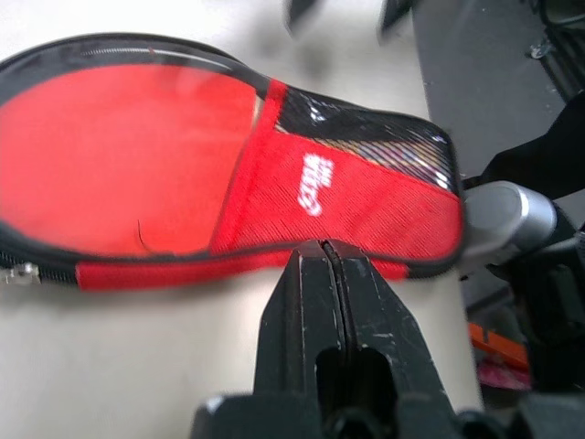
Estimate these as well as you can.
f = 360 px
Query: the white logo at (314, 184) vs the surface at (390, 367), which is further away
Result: white logo at (314, 184)
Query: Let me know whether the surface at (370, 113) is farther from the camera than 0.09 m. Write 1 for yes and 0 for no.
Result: 1
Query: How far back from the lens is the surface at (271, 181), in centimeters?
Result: 17.8
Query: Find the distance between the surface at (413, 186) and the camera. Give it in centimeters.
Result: 19.1
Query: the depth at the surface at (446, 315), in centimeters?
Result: 17.8
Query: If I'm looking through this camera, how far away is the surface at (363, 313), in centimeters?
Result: 6.5
